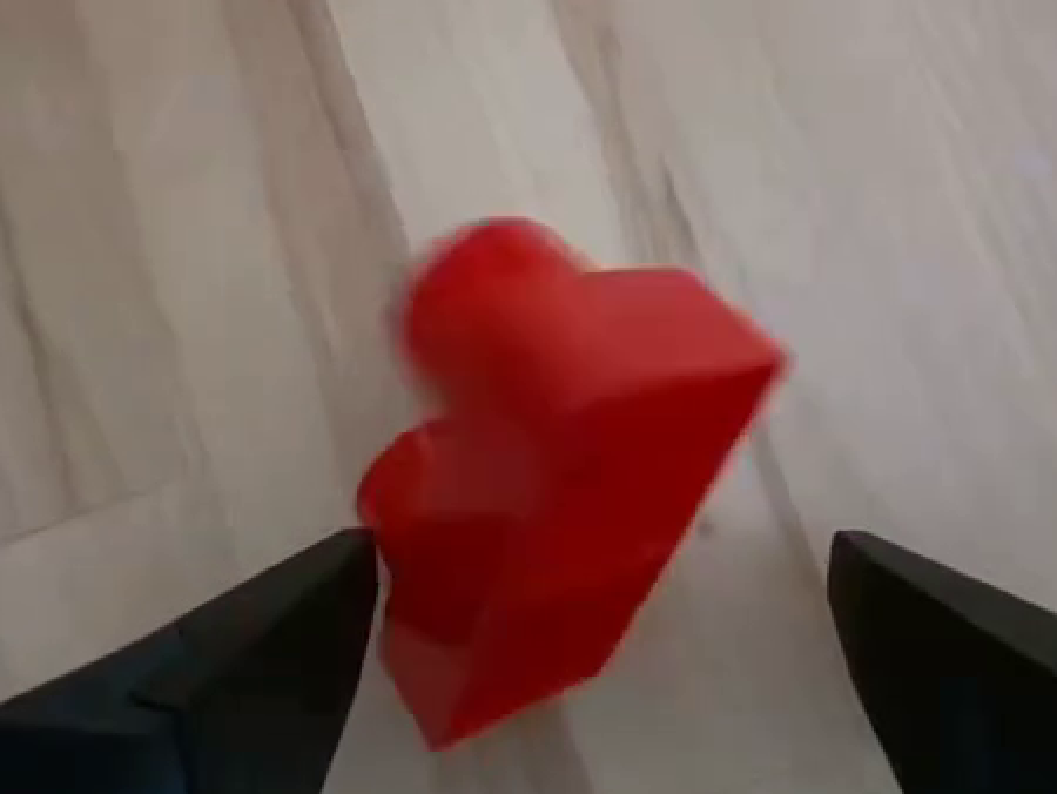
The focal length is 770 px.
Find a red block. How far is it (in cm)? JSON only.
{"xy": [602, 374], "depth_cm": 8.0}
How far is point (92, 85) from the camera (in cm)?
14.5
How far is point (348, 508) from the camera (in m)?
0.134
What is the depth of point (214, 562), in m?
0.136
